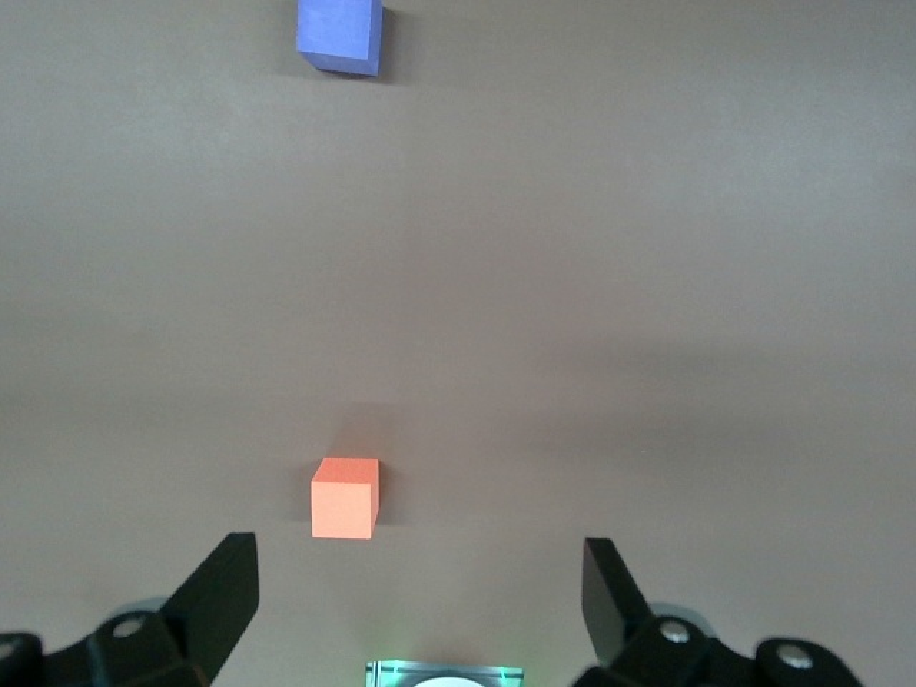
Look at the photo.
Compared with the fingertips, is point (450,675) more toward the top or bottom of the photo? bottom
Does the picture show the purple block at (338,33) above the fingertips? yes
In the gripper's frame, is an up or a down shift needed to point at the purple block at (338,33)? up
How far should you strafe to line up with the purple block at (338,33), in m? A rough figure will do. left: 0.09 meters
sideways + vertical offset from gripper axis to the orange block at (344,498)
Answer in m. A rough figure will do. left: 0.11 meters / down: 0.14 meters
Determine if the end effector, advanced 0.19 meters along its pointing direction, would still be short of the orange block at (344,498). yes
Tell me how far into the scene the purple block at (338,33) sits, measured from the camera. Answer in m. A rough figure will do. 0.46 meters
